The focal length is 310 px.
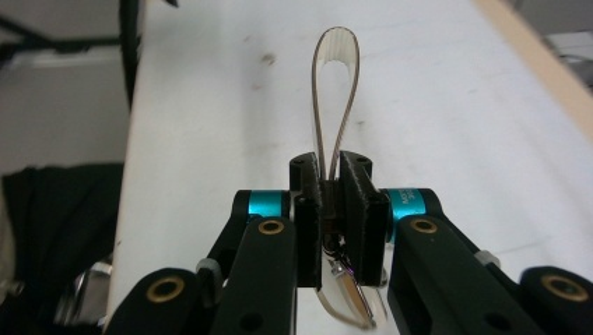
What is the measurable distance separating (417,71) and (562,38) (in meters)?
1.388

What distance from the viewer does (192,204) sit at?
0.971ft

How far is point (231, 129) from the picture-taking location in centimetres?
34.6

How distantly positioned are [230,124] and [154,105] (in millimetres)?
101

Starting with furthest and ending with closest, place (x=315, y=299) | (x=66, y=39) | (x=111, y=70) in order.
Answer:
(x=66, y=39) > (x=111, y=70) > (x=315, y=299)

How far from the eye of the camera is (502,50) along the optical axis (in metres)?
0.422

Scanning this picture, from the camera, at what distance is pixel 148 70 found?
1.311 ft

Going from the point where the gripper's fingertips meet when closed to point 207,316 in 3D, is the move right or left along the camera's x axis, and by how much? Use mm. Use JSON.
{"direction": "left", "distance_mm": 25}

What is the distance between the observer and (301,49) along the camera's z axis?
42.1cm

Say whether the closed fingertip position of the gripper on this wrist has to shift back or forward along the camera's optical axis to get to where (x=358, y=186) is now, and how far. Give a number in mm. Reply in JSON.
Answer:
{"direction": "back", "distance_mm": 27}

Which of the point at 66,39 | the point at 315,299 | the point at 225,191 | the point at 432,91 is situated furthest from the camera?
the point at 66,39

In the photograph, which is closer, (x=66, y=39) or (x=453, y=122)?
(x=453, y=122)

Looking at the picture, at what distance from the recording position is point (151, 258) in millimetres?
268

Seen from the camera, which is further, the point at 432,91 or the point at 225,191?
the point at 432,91

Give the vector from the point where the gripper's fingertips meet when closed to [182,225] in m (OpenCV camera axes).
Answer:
(-0.115, 0.048, 0.172)

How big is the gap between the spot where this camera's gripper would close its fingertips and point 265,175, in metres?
0.205

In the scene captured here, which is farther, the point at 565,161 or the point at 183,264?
the point at 565,161

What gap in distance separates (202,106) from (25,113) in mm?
1300

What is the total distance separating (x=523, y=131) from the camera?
0.345 meters

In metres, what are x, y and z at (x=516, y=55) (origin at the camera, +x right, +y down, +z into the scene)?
(0.323, -0.164, 0.442)

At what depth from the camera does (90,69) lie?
1.369m

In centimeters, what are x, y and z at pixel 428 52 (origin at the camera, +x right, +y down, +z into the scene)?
(18.4, -15.9, 41.9)

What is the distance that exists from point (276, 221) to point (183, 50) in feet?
1.367

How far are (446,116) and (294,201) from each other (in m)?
0.335

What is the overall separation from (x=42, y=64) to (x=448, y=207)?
1783 millimetres

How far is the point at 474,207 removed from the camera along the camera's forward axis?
0.294 metres

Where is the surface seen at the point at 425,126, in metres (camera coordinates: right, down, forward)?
(0.149, -0.047, 0.349)
